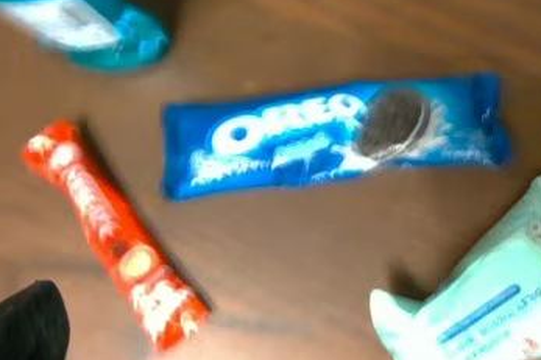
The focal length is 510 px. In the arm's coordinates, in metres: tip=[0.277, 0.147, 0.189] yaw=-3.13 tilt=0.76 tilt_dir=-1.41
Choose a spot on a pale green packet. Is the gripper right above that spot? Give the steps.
Pale green packet: at (493, 323)
Going straight down, the gripper lands at: (359, 307)
Error right in the picture ≈ 0.068 m
Error up in the picture ≈ -0.007 m
Picture right, in the arm's axes = (cos(yaw), sin(yaw)) = (cos(-3.13), sin(-3.13)) = (-1.000, -0.012)
Picture up, in the arm's axes = (-sin(yaw), cos(yaw)) = (0.012, -1.000)
Move = error right × picture right + error up × picture up = 0.068 × (-1.000, -0.012) + (-0.007) × (0.012, -1.000) = (-0.068, 0.006) m
New position = tip + move = (0.277, 0.147) + (-0.068, 0.006) = (0.209, 0.153) m
Distance to move = √((-0.068)² + 0.006²) = 0.068 m
Lined up (within 0.02 m)? 0.068 ≥ 0.02, so no
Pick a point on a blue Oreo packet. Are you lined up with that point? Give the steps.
Blue Oreo packet: at (314, 136)
Going straight down, the gripper lands at: (359, 307)
Error right in the picture ≈ -0.023 m
Error up in the picture ≈ 0.093 m
Picture right, in the arm's axes = (cos(yaw), sin(yaw)) = (cos(-3.13), sin(-3.13)) = (-1.000, -0.012)
Picture up, in the arm's axes = (-sin(yaw), cos(yaw)) = (0.012, -1.000)
Move = error right × picture right + error up × picture up = -0.023 × (-1.000, -0.012) + 0.093 × (0.012, -1.000) = (0.024, -0.093) m
New position = tip + move = (0.277, 0.147) + (0.024, -0.093) = (0.301, 0.054) m
Distance to move = √(0.024² + (-0.093)²) = 0.096 m
Lined up (within 0.02 m)? 0.096 ≥ 0.02, so no
